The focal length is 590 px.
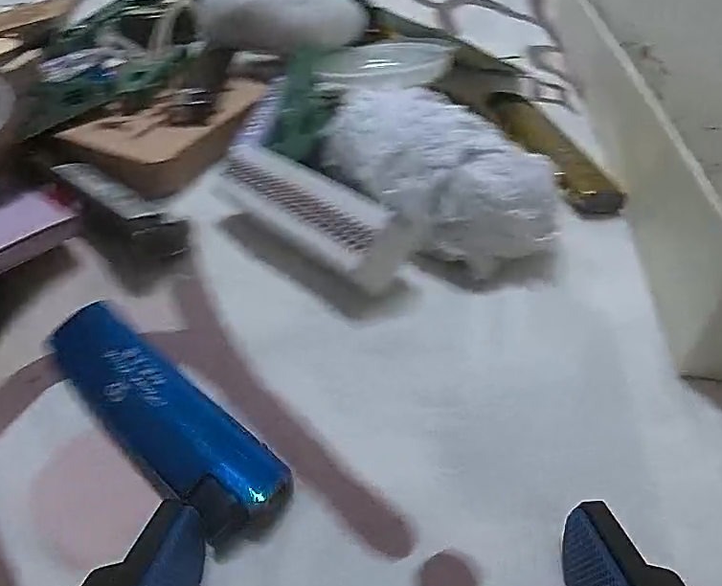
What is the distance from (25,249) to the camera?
15.4cm

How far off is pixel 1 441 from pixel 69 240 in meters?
0.08

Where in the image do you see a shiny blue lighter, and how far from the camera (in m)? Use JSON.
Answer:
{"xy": [168, 410], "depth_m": 0.125}

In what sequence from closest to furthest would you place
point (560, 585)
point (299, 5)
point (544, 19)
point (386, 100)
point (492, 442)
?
1. point (560, 585)
2. point (492, 442)
3. point (386, 100)
4. point (299, 5)
5. point (544, 19)

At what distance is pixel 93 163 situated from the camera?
0.660ft

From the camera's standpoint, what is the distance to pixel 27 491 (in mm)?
115

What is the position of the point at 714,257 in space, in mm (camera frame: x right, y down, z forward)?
(97, -12, 142)

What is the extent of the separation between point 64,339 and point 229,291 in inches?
1.93

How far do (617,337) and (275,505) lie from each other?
10.9 cm

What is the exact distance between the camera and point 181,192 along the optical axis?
0.662ft

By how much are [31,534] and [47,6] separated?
15.59 inches

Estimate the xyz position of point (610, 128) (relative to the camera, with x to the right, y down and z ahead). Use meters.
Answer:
(0.108, -0.075, 0.238)

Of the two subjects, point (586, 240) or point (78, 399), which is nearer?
point (78, 399)

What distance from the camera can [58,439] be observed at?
0.13 m

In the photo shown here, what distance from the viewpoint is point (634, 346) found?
16.3 centimetres

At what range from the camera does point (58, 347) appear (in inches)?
5.66

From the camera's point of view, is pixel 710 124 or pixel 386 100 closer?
pixel 710 124

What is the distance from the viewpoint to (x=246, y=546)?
11.1 cm
